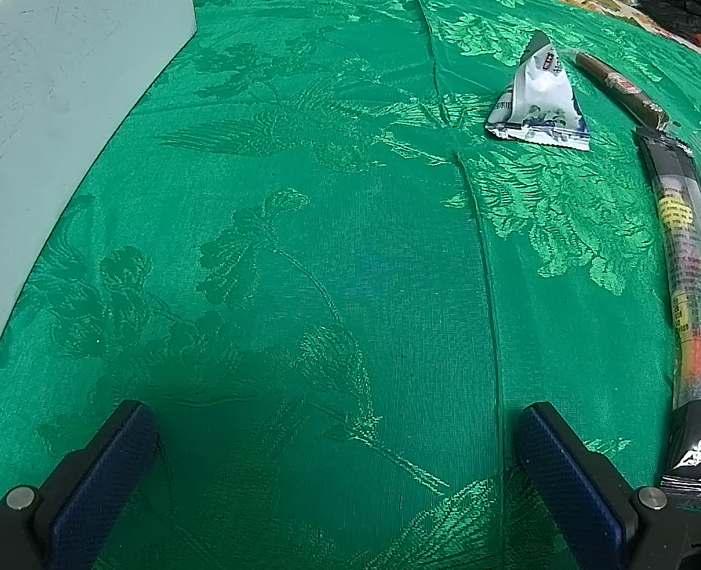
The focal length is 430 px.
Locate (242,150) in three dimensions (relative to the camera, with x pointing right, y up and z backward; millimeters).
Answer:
(-48, 61, -181)

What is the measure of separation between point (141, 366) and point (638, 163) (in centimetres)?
25.8

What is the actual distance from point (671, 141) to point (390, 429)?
23.8 centimetres

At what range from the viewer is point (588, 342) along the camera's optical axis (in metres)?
0.128

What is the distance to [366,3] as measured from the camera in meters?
0.315

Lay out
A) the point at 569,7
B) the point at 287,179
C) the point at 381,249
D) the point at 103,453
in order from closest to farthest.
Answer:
the point at 103,453, the point at 381,249, the point at 287,179, the point at 569,7

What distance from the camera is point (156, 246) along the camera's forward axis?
147 mm

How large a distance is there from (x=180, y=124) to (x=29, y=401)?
15.1cm

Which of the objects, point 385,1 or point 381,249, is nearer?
point 381,249

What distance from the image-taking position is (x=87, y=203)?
0.161 meters

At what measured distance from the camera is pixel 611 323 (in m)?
0.133

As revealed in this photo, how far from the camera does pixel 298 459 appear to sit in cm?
10.6

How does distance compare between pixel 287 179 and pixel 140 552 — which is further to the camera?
pixel 287 179

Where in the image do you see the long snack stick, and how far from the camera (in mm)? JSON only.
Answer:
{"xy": [697, 292], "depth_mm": 129}

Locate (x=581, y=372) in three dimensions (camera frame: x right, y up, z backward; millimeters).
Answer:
(75, -28, -122)

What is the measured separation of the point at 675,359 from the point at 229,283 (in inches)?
6.52

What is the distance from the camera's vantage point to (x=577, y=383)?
120 mm

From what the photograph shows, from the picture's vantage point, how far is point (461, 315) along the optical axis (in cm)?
13.4
